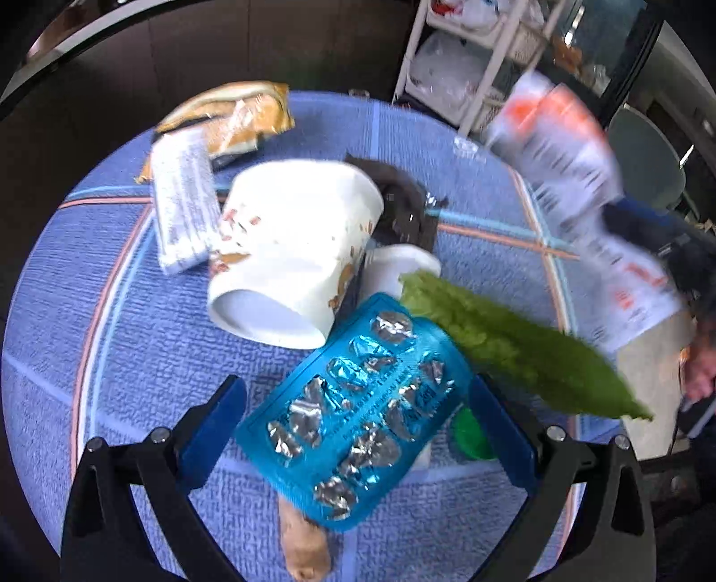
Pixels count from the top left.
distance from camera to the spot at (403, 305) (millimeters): 129
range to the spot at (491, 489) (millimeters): 112
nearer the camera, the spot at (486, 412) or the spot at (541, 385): spot at (486, 412)
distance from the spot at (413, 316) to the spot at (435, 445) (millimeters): 67
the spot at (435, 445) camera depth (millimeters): 121
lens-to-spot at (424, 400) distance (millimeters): 110
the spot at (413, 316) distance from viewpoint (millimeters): 125
